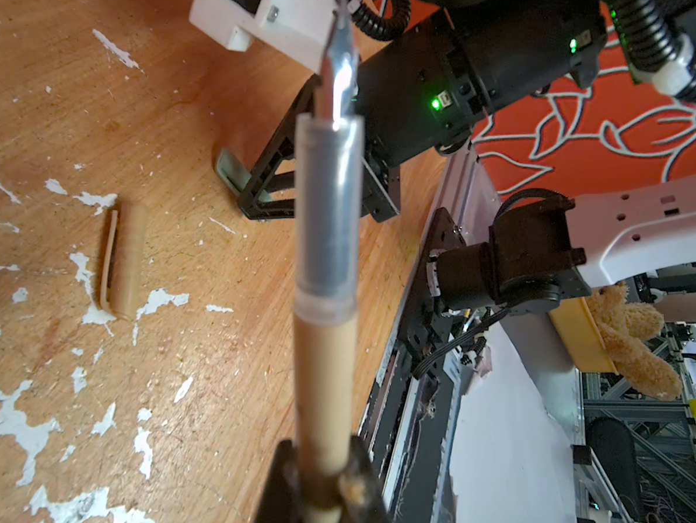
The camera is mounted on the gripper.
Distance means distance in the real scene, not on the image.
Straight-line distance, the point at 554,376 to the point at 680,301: 76.4 centimetres.
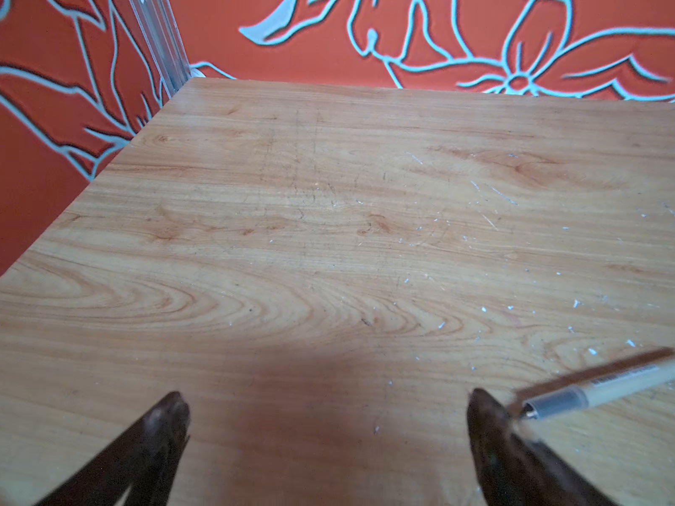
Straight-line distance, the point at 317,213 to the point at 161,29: 37.5 centimetres.
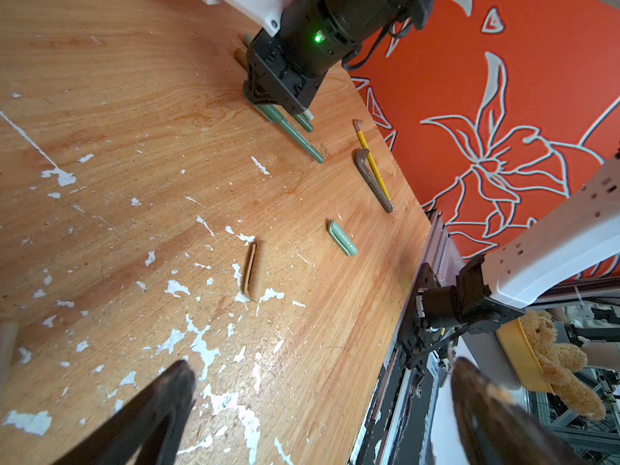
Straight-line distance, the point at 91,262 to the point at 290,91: 19.8 centimetres.
